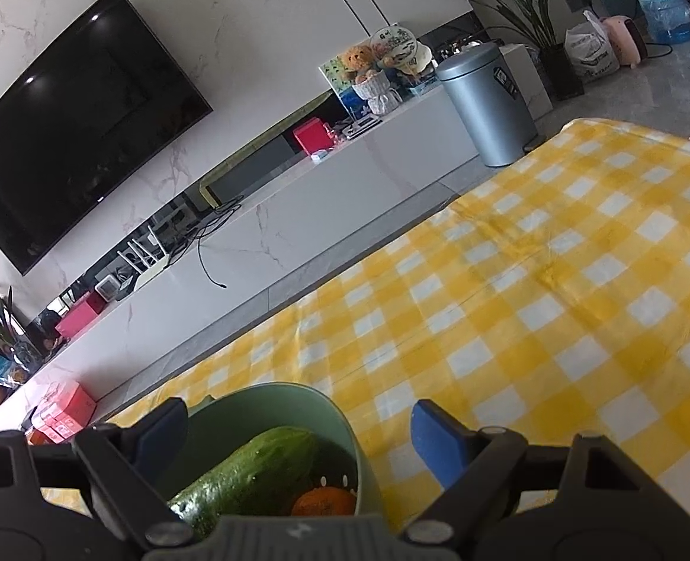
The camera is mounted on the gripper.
point (210, 81)/the bowl at (283, 393) farther from lens: point (210, 81)
which farther point (151, 467) or point (45, 348): point (45, 348)
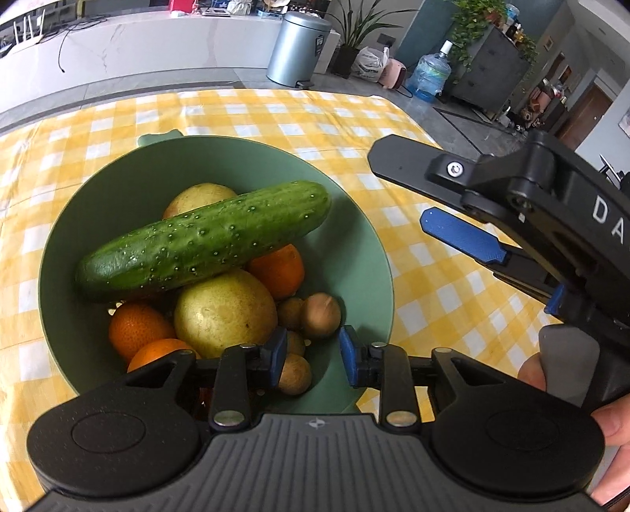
the green bowl at (98, 197)/the checked tablecloth at (413, 283) farther from lens: checked tablecloth
which farther the metal bin at (297, 47) or point (110, 326): metal bin at (297, 47)
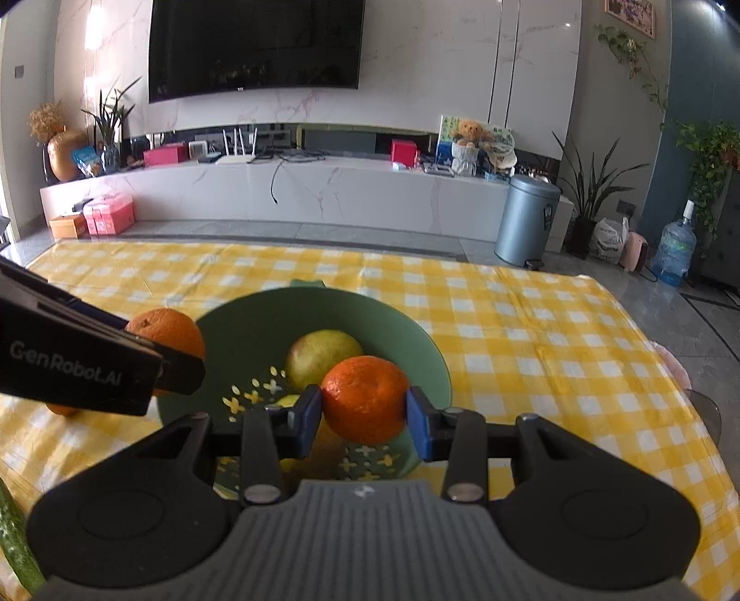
point (339, 453)/point (390, 426) farther from lens: point (339, 453)
which farther point (99, 263) or point (408, 156): point (408, 156)
